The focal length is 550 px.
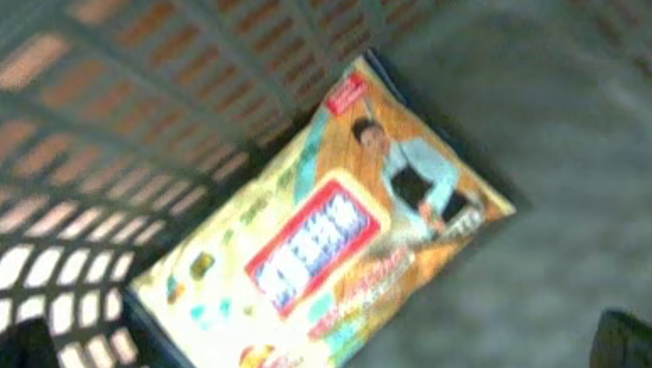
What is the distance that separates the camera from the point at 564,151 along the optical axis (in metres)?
0.35

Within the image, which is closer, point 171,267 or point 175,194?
point 175,194

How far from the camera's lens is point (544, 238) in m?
0.35

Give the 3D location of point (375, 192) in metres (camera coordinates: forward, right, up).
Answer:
(0.342, 0.031, -0.005)

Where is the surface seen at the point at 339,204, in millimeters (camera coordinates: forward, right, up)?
(345, 9, -12)

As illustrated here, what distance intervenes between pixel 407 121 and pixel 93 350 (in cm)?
23.8

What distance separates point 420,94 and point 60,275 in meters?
0.24

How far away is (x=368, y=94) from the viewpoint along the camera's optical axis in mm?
348

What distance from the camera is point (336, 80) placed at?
33.9 cm

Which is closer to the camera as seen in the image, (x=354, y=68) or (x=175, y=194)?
(x=175, y=194)

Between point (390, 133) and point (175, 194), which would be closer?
point (175, 194)

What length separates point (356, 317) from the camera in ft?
1.13

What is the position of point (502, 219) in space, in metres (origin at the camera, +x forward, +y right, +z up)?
(0.353, 0.113, -0.022)

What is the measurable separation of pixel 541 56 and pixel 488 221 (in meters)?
0.11

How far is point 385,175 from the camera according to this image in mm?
343

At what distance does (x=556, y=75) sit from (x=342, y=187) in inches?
6.27

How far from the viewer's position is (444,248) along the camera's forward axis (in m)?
0.35

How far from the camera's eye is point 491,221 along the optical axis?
35.2 cm

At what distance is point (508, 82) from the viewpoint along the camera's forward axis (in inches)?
14.22

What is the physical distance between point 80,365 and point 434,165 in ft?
0.79

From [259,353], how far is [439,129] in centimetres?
18.2
